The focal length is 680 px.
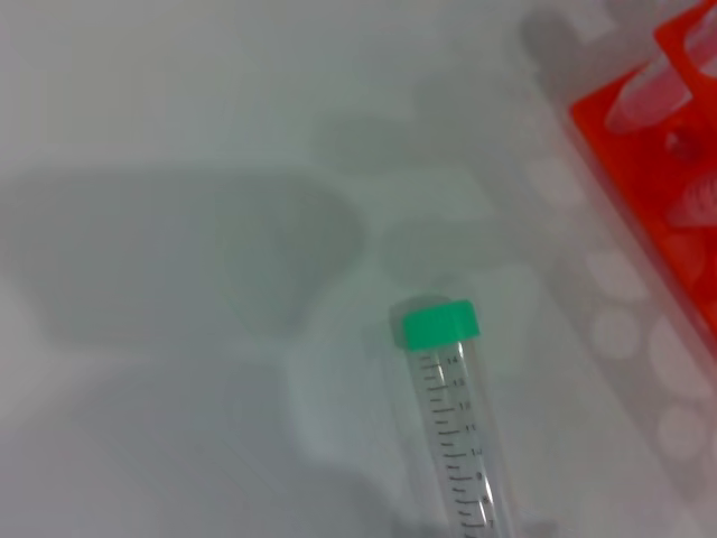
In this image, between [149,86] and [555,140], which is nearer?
[149,86]

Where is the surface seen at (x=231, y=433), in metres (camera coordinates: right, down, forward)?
(-0.033, 0.045, 0.190)

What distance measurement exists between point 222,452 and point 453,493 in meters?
0.07

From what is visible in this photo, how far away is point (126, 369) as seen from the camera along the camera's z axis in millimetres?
187

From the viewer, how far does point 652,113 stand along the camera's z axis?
0.21 m

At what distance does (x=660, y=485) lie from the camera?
211 millimetres

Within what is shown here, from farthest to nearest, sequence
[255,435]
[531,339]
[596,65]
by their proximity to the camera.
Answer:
[596,65], [531,339], [255,435]

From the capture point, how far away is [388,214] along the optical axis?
211mm

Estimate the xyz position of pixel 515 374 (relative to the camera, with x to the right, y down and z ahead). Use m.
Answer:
(0.050, 0.031, 0.209)

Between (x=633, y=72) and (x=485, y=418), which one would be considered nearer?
(x=485, y=418)

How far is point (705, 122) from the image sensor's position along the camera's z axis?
0.743 feet

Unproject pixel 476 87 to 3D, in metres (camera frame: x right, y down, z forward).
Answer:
(0.041, -0.061, 0.226)

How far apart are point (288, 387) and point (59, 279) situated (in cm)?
6.9

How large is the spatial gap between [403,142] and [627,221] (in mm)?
79

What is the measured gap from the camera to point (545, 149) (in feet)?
0.74

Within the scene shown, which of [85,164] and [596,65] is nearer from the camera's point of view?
[85,164]

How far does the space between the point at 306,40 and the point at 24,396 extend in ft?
0.44

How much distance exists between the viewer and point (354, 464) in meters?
0.19

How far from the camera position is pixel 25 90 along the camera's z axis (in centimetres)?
19.7

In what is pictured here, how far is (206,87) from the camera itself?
20.7 cm

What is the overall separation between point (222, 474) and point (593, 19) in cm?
19.3

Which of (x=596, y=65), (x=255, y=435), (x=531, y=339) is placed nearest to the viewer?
(x=255, y=435)
